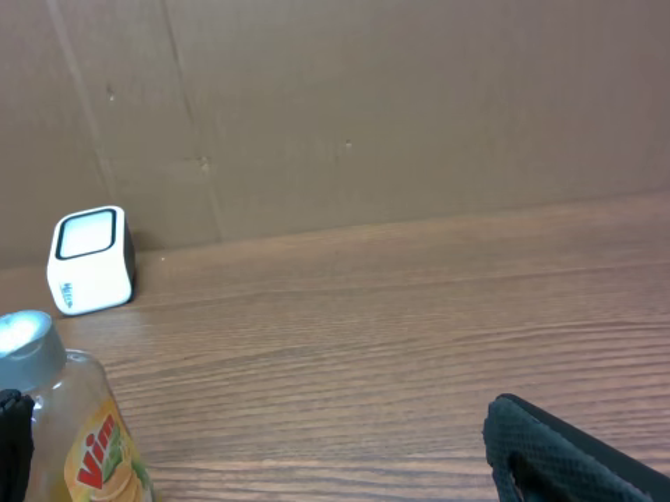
> Fingertips to the small bottle, what's the distance?
A: 159 millimetres
B: 82 millimetres
A
